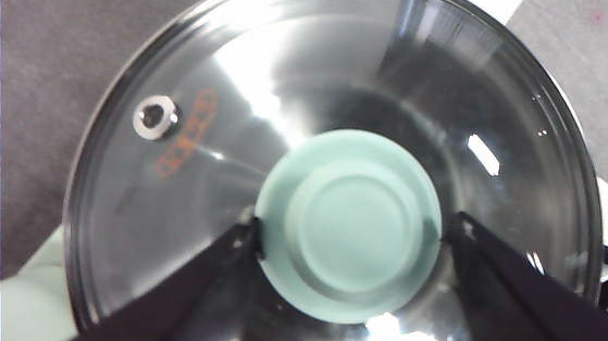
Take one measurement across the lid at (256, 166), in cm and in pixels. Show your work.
Real size ~ 15.7 cm
Endpoints: (75, 164), (591, 170)
Size in pixels = sqrt((591 - 75)**2 + (170 - 164)**2) = 516 px
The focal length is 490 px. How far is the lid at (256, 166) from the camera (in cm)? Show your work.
Depth = focal length * real size / size in pixels = 490 * 15.7 / 516 = 14.9 cm
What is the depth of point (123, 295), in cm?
14.5
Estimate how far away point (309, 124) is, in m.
0.15
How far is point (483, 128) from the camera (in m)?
0.16
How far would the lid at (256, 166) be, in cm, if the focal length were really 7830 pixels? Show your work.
Depth = focal length * real size / size in pixels = 7830 * 15.7 / 516 = 238.2 cm
